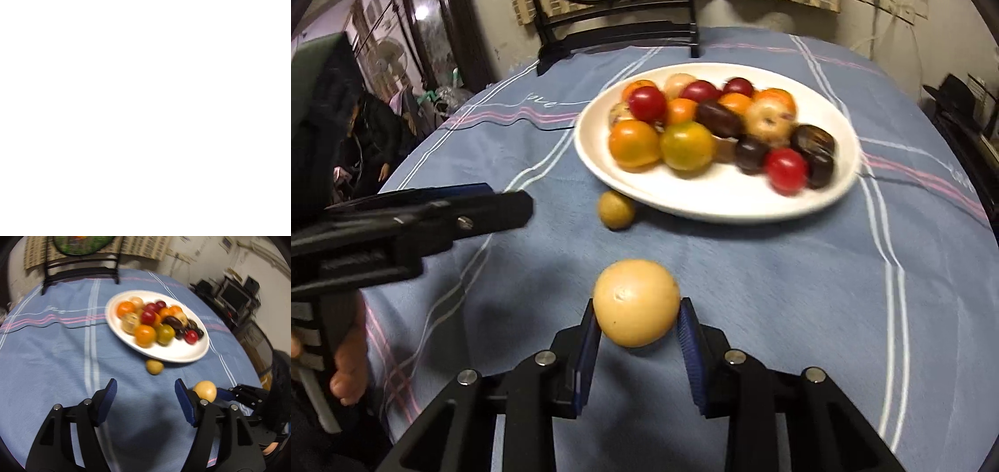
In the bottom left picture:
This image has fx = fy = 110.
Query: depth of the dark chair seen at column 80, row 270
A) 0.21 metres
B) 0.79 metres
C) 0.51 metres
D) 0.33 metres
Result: D
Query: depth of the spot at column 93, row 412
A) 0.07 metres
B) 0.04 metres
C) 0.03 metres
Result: A
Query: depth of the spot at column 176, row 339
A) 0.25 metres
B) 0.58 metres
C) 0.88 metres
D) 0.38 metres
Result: A
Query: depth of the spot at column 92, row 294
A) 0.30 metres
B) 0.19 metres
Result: A
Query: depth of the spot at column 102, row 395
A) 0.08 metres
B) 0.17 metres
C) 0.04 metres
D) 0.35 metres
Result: A
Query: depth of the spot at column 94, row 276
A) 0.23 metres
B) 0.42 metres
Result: B
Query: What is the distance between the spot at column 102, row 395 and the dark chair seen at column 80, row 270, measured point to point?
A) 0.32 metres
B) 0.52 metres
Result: B
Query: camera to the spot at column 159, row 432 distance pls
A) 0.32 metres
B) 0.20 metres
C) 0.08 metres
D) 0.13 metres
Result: D
